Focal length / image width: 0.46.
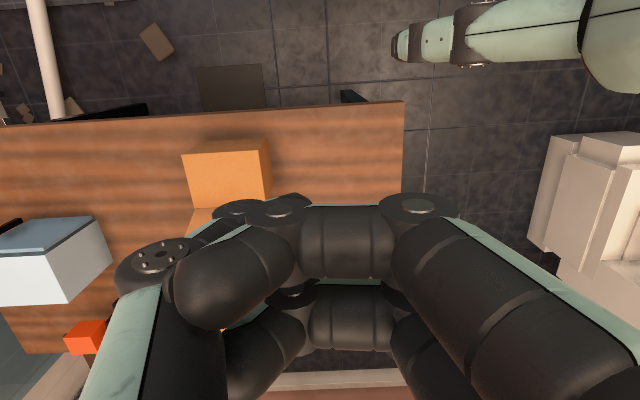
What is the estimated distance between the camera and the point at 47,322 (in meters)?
0.784

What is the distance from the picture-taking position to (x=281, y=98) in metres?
1.325

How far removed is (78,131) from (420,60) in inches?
25.95

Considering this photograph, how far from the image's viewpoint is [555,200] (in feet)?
4.450

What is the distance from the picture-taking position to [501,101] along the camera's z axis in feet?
4.362

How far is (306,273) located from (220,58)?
1.384m

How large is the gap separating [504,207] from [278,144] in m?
1.387

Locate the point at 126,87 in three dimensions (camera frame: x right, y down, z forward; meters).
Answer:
(-0.833, -0.484, 1.308)

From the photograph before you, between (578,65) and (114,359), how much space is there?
5.761 feet

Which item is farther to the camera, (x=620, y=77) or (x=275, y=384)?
(x=275, y=384)

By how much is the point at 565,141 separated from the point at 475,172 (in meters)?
0.365

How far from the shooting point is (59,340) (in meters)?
0.809

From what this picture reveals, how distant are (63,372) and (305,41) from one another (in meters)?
2.021

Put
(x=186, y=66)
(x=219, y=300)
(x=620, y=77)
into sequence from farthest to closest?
(x=186, y=66) → (x=620, y=77) → (x=219, y=300)

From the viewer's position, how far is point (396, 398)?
6.120 ft

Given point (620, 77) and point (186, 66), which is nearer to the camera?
point (620, 77)

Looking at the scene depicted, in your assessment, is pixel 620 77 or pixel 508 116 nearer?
pixel 620 77

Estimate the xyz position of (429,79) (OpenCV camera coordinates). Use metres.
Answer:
(0.467, -0.513, 1.294)

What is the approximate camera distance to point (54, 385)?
4.979ft

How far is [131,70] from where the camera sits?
1281mm

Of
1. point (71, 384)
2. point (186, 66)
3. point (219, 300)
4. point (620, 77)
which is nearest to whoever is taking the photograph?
point (219, 300)

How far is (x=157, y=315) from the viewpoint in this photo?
7.1 centimetres

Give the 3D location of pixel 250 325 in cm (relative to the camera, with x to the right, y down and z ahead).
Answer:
(-2.1, 3.8, 9.3)
